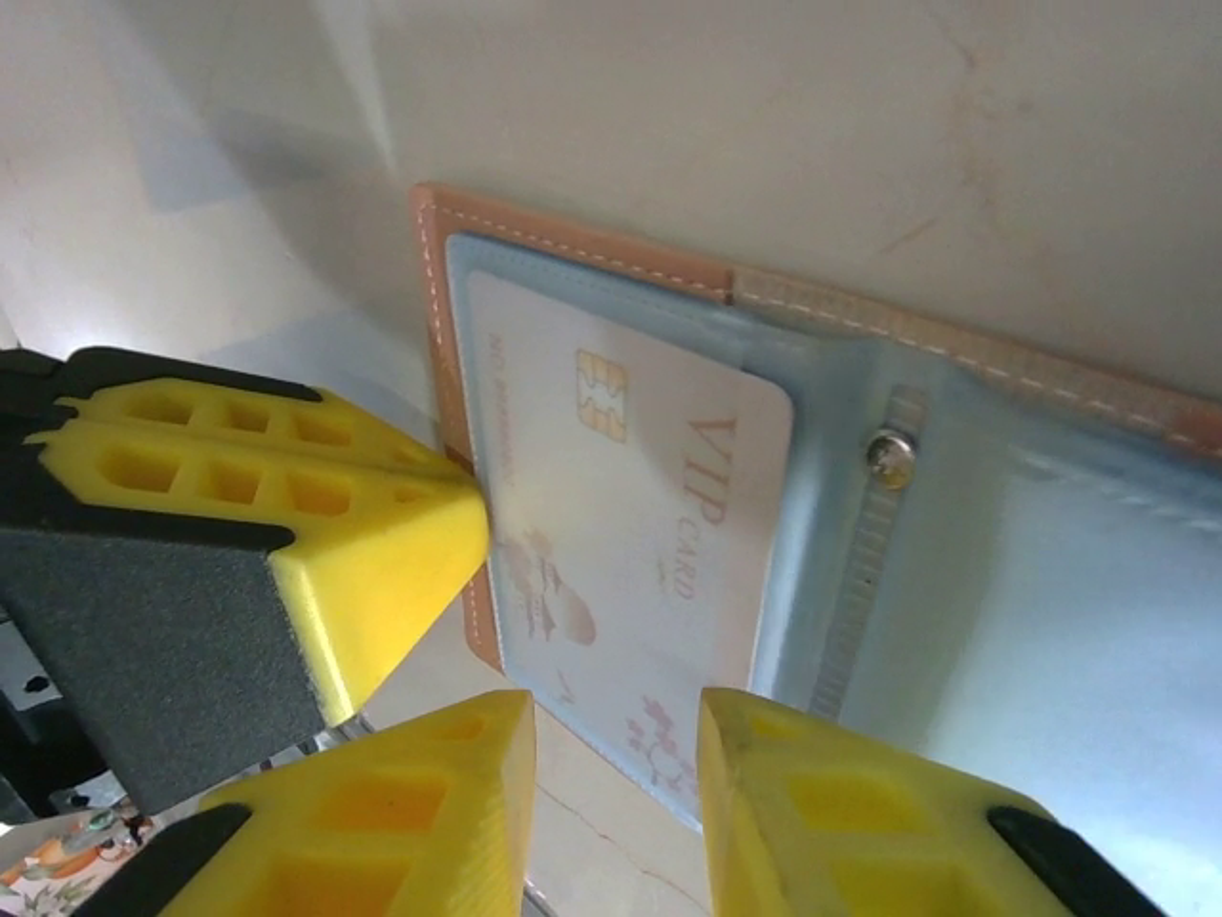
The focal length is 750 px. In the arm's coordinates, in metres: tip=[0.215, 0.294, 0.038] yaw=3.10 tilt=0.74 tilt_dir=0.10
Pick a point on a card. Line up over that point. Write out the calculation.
Card: pixel (631, 516)
Where the gripper would land: (705, 646)
Error right in the image ≈ -0.015 m
Error up in the image ≈ 0.016 m
Image right, in the arm's axes = (cos(yaw), sin(yaw)) = (cos(3.10), sin(3.10)) = (-0.999, 0.042)
Image up, in the arm's axes = (-sin(yaw), cos(yaw)) = (-0.042, -0.999)
Move = error right × image right + error up × image up = -0.015 × (-0.999, 0.042) + 0.016 × (-0.042, -0.999) = (0.014, -0.017) m
Target = tip + move = (0.215, 0.294) + (0.014, -0.017) = (0.229, 0.277) m
Distance to move = √(0.014² + (-0.017)²) = 0.022 m
Lined up to begin with (within 0.02 m)? 0.022 ≥ 0.02, so no
